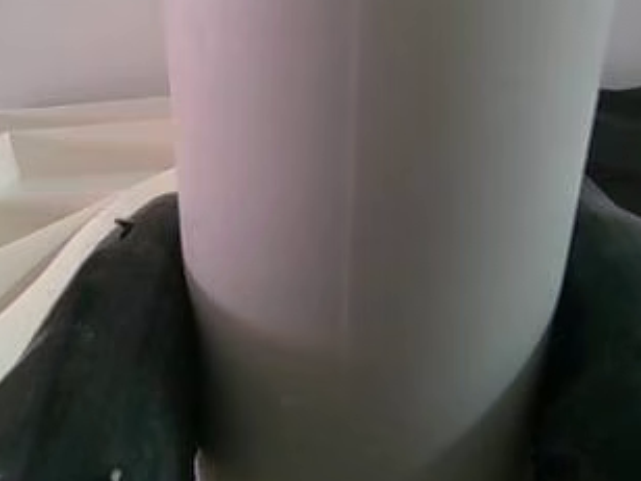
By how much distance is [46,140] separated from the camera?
581mm

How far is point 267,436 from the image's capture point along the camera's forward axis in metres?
0.072

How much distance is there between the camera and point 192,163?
6.6cm

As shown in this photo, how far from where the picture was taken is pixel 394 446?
69 mm

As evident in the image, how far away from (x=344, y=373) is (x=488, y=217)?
0.054ft

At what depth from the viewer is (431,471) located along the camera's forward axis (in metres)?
0.072

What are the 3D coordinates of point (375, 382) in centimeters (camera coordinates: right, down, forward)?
(0.4, 1.1, 6.6)

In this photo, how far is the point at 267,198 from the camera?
0.201 feet

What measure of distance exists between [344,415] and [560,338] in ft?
0.062

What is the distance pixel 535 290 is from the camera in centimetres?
6.7

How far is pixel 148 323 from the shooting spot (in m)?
0.066

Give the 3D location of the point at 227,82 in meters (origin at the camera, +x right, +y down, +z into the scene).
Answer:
(-0.007, -0.011, 0.060)

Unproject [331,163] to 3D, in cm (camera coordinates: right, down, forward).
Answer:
(0.1, -0.5, 5.9)

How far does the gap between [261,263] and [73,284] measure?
0.054 feet

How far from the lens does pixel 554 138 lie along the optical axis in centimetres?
6.1

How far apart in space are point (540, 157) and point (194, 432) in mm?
38
